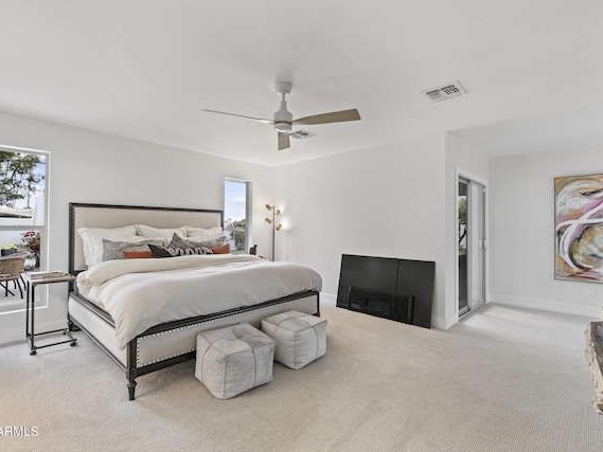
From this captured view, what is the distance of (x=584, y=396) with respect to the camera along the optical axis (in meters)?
2.45

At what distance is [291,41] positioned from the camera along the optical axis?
6.95 ft

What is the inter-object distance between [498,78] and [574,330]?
341 centimetres

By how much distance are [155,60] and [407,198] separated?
3.43m

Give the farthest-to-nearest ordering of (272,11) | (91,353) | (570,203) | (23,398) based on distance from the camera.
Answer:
(570,203) > (91,353) > (23,398) > (272,11)

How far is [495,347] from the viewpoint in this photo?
11.4ft

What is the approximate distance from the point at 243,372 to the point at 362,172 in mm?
3533

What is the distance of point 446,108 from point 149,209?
4.00 metres

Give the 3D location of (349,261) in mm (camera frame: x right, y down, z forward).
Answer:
(768, 580, 5106)

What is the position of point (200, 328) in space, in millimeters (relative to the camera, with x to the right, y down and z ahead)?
(-870, 889, 2745)

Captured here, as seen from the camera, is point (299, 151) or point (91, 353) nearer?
point (91, 353)

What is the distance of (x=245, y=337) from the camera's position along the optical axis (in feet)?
8.88

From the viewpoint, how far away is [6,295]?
359cm

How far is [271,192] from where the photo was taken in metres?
6.37

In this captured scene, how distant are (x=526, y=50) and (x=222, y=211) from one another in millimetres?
4492

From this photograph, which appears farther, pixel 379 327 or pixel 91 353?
pixel 379 327

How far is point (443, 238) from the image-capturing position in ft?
13.5

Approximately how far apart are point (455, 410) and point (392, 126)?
117 inches

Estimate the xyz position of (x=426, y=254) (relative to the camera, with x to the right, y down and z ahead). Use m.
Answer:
(1.68, 0.39, 4.28)

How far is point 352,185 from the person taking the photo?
5122 millimetres

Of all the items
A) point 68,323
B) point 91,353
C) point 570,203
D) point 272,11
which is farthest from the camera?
point 570,203

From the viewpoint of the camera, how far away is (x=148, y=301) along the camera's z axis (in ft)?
7.95

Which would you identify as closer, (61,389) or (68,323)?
(61,389)
